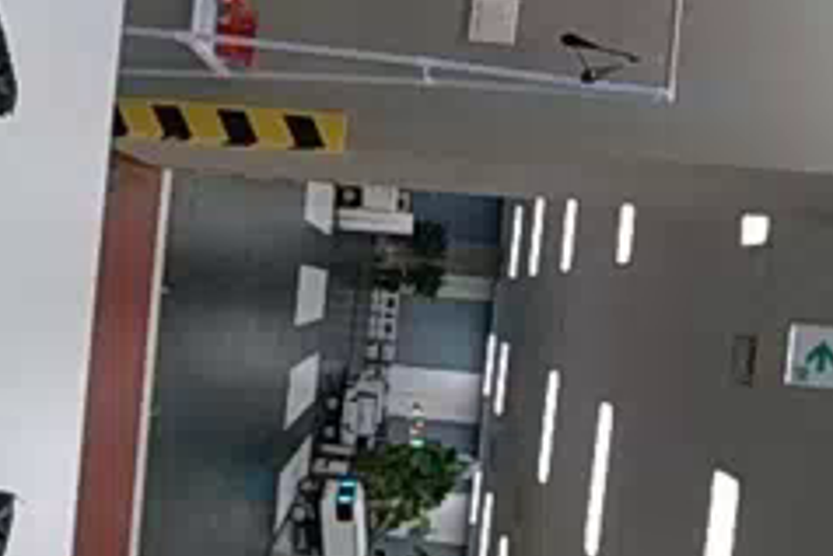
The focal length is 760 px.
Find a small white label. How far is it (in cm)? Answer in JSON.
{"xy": [824, 365], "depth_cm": 273.7}
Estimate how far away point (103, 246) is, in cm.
259.3
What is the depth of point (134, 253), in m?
2.881
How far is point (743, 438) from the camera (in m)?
3.701
